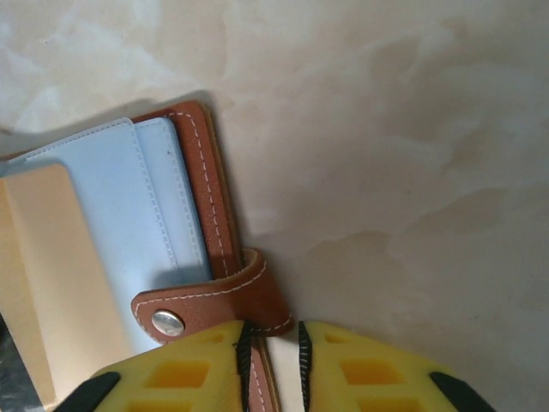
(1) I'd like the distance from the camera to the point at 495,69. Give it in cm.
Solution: From the viewpoint of this photo, the point at 495,69 is 6.1 cm away.
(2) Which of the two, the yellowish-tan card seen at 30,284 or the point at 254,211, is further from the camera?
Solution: Measured from the camera, the farther of the yellowish-tan card seen at 30,284 and the point at 254,211 is the yellowish-tan card seen at 30,284.
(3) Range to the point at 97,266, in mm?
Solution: Relative to the camera, the point at 97,266 sits at a depth of 108 mm.
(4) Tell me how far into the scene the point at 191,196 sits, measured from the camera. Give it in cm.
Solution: The distance between the lens and the point at 191,196 is 9.0 cm.
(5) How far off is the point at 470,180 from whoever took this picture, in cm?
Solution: Looking through the camera, the point at 470,180 is about 6.7 cm away.
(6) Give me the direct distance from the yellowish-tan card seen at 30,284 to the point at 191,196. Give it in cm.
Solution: The vector from the yellowish-tan card seen at 30,284 to the point at 191,196 has a length of 7.4 cm.
